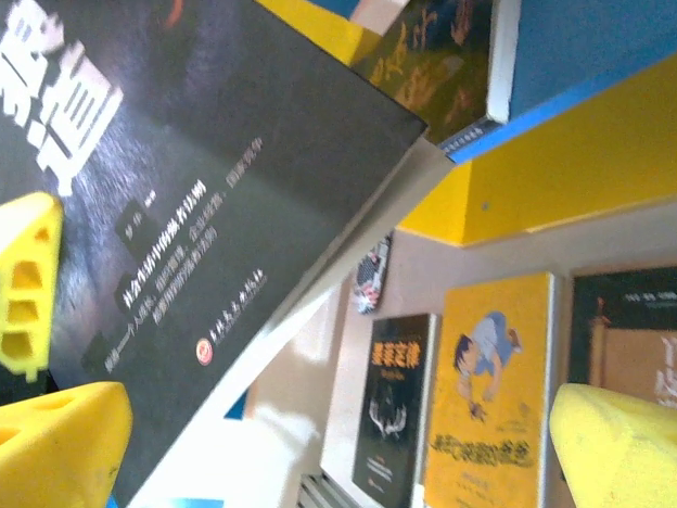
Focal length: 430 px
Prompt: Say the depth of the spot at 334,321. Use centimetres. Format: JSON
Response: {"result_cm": 79.3}

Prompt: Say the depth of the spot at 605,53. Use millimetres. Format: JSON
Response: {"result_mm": 169}

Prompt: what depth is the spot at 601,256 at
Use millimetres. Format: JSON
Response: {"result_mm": 304}

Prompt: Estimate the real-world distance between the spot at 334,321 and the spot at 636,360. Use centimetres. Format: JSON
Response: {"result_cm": 57.4}

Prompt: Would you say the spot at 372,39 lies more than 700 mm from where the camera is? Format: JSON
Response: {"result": false}

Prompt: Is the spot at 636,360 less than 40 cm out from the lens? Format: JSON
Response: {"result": true}

